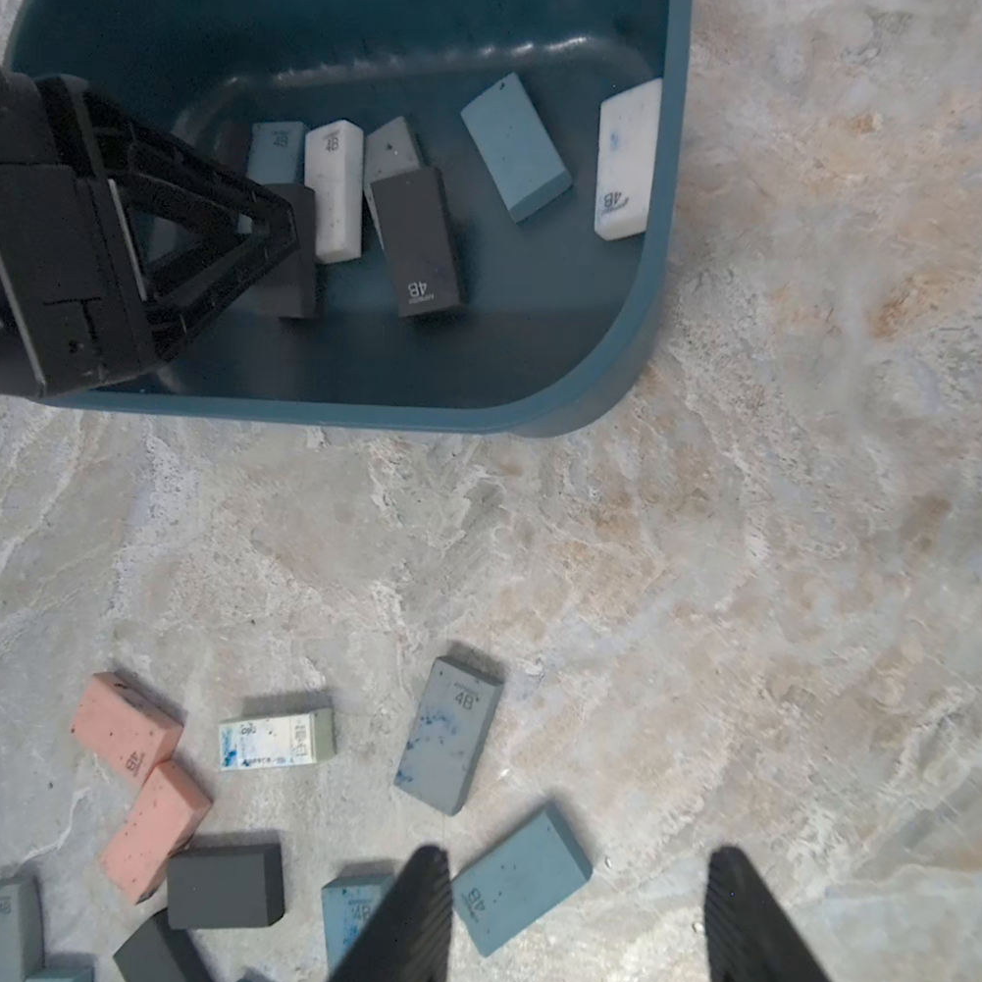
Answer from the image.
The sideways correction needed to align the end effector with the loose erasers at (226, 881) is 132 millimeters left.
The distance from the camera to the loose erasers at (226, 881) is 243 millimeters.
